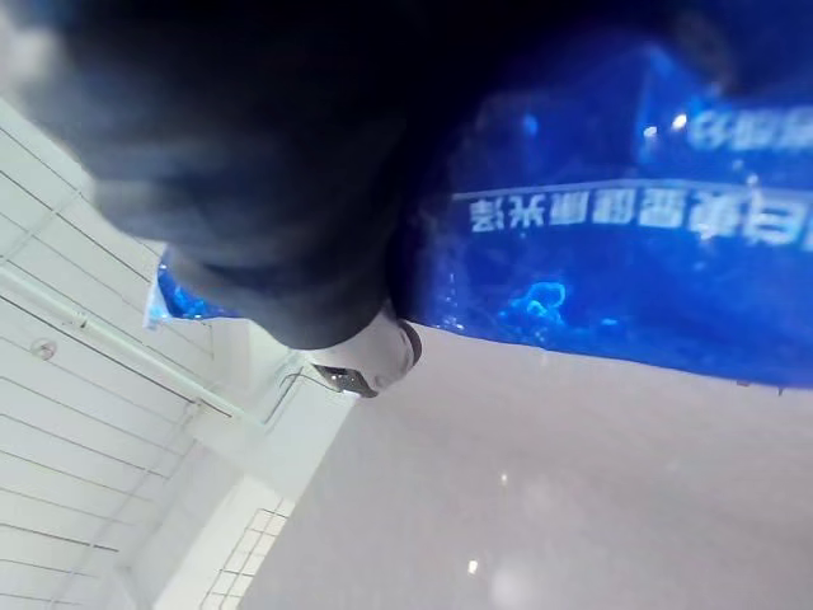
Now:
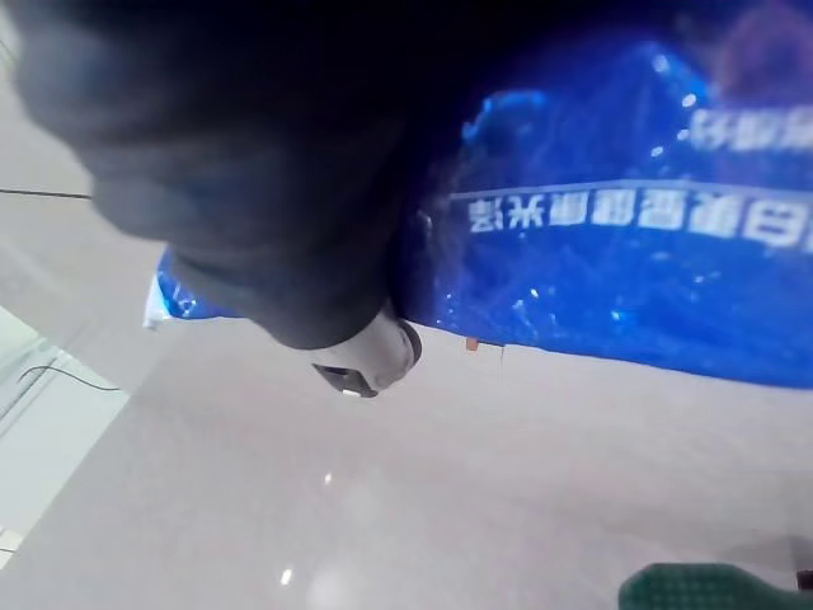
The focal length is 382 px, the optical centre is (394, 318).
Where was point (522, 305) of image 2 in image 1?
moved
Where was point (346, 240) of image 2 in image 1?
on the gripper
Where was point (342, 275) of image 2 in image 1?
on the gripper
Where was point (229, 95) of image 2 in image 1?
on the gripper
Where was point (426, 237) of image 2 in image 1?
on the gripper
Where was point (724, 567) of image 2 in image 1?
out of view
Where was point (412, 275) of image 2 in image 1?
on the gripper
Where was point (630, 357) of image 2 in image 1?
on the gripper
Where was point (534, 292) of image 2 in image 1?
moved
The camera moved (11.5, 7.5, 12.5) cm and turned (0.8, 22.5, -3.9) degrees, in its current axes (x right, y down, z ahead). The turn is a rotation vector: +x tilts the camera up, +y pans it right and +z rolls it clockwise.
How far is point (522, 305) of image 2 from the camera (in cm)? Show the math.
Match in image 1: it moved, so can't triangulate
Estimated depth ≈ 6.9 cm
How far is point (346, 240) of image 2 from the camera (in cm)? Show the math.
Match in image 1: it moves with the camera, so can't triangulate
Estimated depth ≈ 6.5 cm
